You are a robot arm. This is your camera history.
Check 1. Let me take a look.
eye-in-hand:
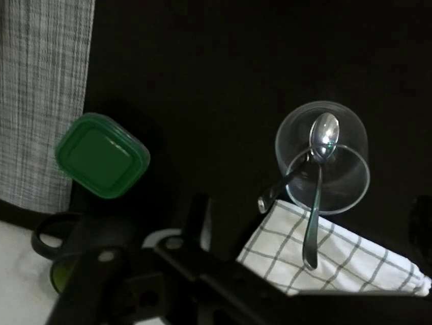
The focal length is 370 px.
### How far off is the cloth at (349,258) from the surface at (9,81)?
I'd say 0.445 m.

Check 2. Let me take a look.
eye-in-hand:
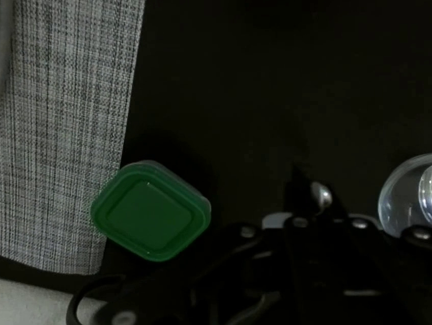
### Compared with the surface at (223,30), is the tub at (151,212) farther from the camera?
yes

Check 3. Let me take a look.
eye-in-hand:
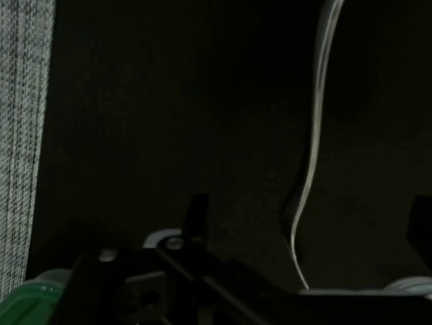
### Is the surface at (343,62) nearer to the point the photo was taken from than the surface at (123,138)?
yes

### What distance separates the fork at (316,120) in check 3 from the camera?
About 0.199 m.

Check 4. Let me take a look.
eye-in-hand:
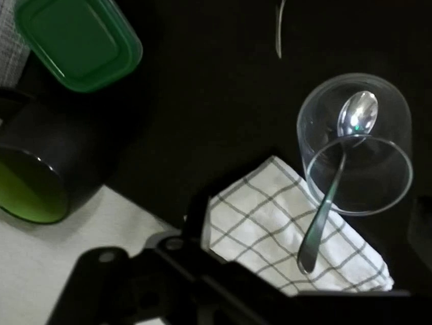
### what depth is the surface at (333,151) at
0.317 m or so.

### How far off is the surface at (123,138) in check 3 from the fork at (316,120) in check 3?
The distance is about 0.109 m.

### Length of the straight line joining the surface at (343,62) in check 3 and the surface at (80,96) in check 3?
Somewhere around 0.140 m.

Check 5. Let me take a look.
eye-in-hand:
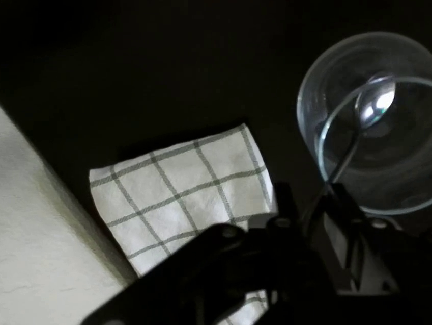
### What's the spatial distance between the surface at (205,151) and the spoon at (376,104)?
0.127 m

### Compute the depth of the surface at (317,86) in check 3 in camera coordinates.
Roughly 0.191 m.

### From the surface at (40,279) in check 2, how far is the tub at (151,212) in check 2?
Approximately 0.196 m.

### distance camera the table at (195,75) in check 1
The table at (195,75) in check 1 sits about 0.395 m away.

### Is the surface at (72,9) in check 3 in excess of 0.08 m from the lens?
yes

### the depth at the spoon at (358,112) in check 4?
Maybe 0.311 m.

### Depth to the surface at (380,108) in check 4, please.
0.311 m.

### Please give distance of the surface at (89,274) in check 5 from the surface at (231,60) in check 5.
That's roughly 0.225 m.

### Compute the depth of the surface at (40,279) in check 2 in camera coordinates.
Approximately 0.431 m.

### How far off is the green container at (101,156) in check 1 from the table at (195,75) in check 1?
Estimated: 0.137 m.

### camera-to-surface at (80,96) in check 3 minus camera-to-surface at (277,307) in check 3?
Close to 0.128 m.

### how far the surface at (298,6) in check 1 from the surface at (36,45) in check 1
approx 0.274 m

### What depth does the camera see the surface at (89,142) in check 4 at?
Its depth is about 0.351 m.

